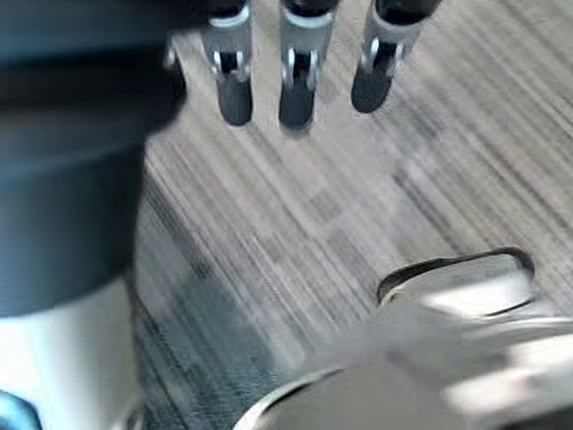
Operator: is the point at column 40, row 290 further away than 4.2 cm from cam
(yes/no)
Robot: Yes.
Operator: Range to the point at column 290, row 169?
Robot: 59.9 cm.
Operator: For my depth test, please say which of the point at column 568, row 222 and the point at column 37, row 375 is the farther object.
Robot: The point at column 568, row 222.
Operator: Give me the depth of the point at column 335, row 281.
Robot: 56.6 cm.
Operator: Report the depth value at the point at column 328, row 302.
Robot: 56.4 cm.
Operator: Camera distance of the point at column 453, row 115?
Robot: 56.0 cm.
